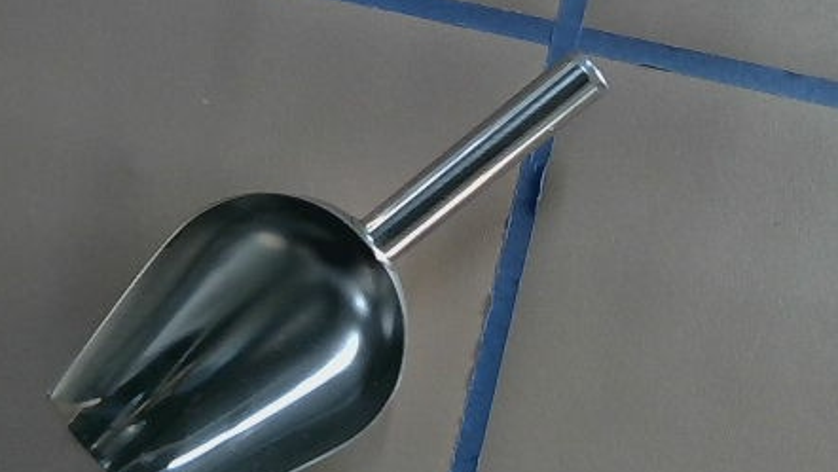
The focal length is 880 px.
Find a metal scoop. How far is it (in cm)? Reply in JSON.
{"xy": [251, 349], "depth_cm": 32.0}
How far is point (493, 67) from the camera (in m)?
0.348
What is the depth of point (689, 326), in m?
0.342
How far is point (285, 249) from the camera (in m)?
0.315
